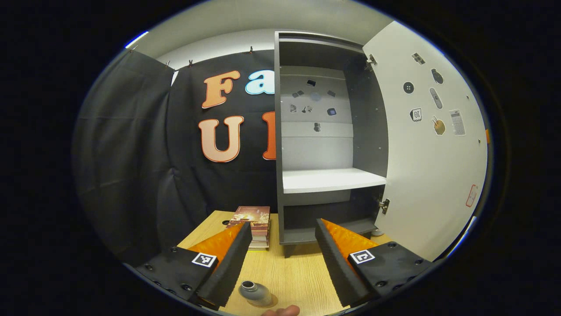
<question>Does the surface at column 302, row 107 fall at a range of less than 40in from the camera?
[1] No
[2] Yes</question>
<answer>2</answer>
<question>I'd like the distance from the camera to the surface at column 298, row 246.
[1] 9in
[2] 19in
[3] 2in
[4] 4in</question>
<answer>2</answer>
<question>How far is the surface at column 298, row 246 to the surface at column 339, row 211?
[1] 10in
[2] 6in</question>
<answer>1</answer>
